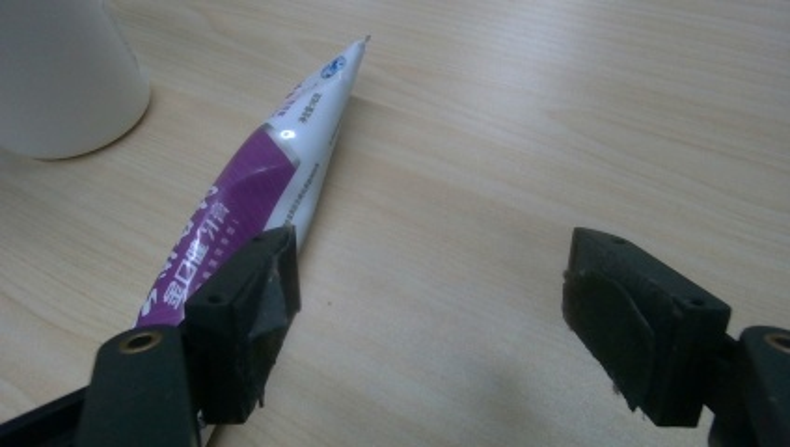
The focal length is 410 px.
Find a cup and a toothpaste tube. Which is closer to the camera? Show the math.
Cup: at (75, 90), depth ≈ 16.6 cm
Toothpaste tube: at (261, 196), depth ≈ 14.2 cm
Compare the depths: 14.2 < 16.6
Closer to the camera: toothpaste tube
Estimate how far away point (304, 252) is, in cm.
15.7
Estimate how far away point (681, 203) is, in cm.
16.7
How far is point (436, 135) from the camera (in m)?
0.192
